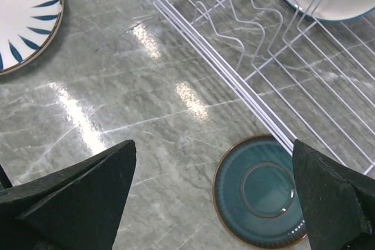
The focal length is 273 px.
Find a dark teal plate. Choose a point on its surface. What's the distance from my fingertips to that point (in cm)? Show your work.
Where the fingertips would meet: at (212, 147), depth: about 14.9 cm
Dark teal plate: at (261, 190), depth: about 34.8 cm
Ahead = object depth - fingertip depth = 34.8 - 14.9 = 19.9 cm
Right of the fingertips: about 5.7 cm
Down from the fingertips: about 8.0 cm
Distance = sqrt(ahead^2 + right^2 + down^2) = sqrt(19.9^2 + 5.7^2 + 8.0^2) = 22.2 cm
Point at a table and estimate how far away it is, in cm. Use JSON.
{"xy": [99, 101], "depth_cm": 36.9}
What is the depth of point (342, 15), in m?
0.359
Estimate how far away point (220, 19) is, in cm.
40.9
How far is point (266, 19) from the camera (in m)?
0.413
